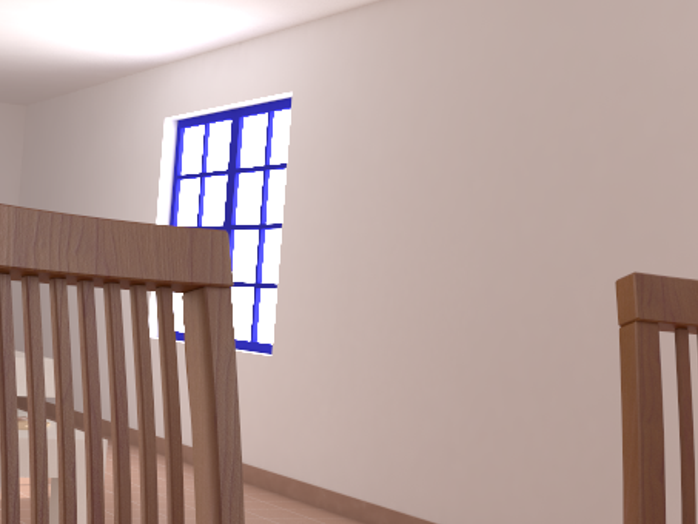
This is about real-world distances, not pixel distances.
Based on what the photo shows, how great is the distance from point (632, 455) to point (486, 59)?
454 centimetres

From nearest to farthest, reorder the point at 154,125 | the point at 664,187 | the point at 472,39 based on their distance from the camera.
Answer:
the point at 664,187 < the point at 472,39 < the point at 154,125

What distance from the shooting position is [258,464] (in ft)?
24.2

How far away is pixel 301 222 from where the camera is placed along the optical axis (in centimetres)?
720

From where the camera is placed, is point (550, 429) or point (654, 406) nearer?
point (654, 406)

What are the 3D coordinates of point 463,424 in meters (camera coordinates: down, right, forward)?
(0.69, 0.48, 5.85)

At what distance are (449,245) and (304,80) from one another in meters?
1.67

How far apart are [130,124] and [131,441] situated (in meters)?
2.19

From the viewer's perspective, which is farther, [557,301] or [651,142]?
[557,301]

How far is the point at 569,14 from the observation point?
5.49 m

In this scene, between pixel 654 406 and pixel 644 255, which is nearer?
pixel 654 406

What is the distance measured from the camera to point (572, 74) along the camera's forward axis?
5.45 m

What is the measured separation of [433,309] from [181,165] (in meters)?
3.23

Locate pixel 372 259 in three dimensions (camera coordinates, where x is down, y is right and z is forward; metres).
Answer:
(-0.01, 0.11, 6.57)

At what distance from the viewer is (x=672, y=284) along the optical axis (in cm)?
158

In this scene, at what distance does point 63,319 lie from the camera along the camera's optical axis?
1.16 m

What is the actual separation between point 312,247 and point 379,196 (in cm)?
66

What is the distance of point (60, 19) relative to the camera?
7.63 metres

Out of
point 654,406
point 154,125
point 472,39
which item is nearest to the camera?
point 654,406

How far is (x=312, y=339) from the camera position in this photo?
23.0ft

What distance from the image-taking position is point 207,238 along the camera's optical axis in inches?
50.9

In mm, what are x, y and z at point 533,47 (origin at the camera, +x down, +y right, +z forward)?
(-874, 748, 5665)

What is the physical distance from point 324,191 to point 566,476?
2.31 m
